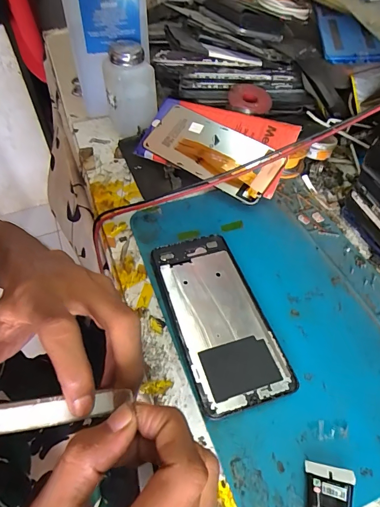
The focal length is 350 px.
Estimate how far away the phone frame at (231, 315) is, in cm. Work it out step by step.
Opposite edges: (195, 239), (252, 405)
Physical size ~ 14.9 cm
Apparent size = sqrt((252 - 195)**2 + (405 - 239)**2) = 176 px
Depth = focal length * physical size / apparent size = 350 * 14.9 / 176 = 29.6 cm
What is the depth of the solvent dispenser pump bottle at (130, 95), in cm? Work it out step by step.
Opposite edges: (122, 40), (137, 134)
Physical size ~ 12.1 cm
Apparent size = sqrt((137 - 122)**2 + (134 - 40)**2) = 95 px
Depth = focal length * physical size / apparent size = 350 * 12.1 / 95 = 44.6 cm
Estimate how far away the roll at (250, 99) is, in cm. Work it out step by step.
Opposite edges: (227, 95), (272, 103)
Physical size ~ 5.5 cm
Apparent size = sqrt((272 - 227)**2 + (103 - 95)**2) = 46 px
Depth = focal length * physical size / apparent size = 350 * 5.5 / 46 = 41.8 cm
